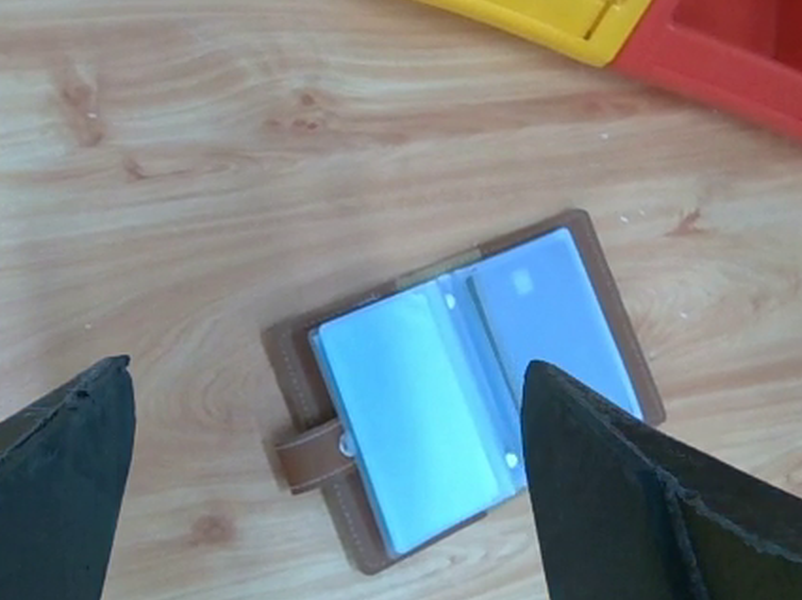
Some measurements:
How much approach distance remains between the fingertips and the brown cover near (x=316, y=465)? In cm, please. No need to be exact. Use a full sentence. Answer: In the pointing direction, the distance still to close between the jaws and the brown cover near (x=316, y=465) is 6 cm.
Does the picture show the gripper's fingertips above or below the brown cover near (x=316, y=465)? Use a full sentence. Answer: In the picture, the gripper's fingertips are above the brown cover near (x=316, y=465).
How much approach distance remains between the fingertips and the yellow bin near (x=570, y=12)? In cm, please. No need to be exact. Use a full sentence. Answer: In the pointing direction, the distance still to close between the jaws and the yellow bin near (x=570, y=12) is 22 cm.
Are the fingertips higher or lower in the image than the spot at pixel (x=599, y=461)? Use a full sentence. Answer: The fingertips are higher in the image.
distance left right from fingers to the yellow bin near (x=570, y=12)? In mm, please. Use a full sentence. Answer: With respect to the gripper tips, the lateral displacement of the yellow bin near (x=570, y=12) is 100 mm to the right.
